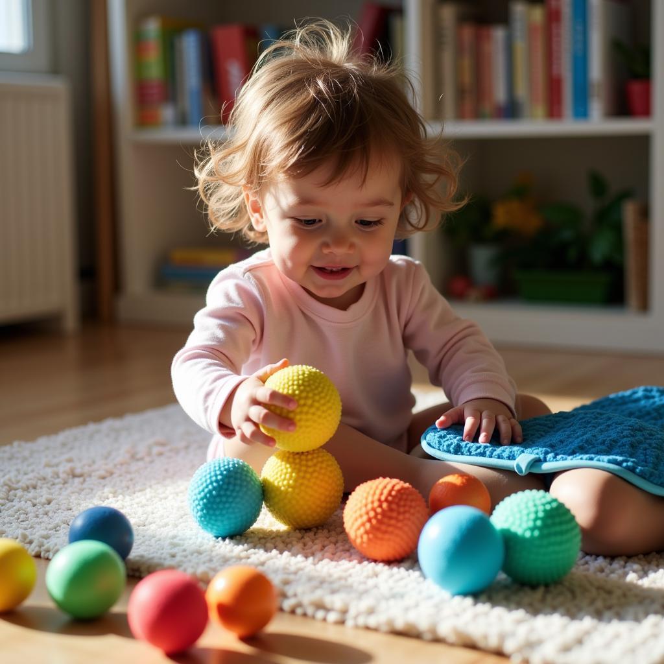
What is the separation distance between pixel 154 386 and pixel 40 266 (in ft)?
2.76

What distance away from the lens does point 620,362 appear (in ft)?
6.81

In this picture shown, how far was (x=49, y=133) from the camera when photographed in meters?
2.57

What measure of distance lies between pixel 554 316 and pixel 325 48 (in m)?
1.15

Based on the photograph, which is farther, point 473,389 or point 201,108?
point 201,108

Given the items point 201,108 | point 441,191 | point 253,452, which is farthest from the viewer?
point 201,108

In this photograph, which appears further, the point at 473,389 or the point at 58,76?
the point at 58,76

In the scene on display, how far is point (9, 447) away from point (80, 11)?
1.84m

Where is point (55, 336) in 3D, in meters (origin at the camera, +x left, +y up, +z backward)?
(0.72, -0.01, -2.59)

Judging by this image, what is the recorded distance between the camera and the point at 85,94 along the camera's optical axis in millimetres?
2900

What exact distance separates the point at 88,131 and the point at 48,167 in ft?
1.26

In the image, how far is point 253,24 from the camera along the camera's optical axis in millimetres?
3033

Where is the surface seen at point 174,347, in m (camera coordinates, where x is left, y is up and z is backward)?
(0.37, -0.04, -2.36)

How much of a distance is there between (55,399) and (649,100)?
4.66 feet

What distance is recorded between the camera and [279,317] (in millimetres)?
1203

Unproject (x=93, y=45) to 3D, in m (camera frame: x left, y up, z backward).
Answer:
(0.67, 0.80, -2.76)

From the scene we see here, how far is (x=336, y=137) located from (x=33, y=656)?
2.05ft

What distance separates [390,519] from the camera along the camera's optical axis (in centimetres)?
91

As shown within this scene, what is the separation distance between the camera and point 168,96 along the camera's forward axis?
2.77 m

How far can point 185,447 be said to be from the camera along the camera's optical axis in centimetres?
142

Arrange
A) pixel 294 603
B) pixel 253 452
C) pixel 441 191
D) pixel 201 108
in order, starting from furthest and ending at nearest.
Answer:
pixel 201 108
pixel 441 191
pixel 253 452
pixel 294 603

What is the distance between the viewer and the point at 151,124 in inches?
110

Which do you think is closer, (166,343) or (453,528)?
(453,528)
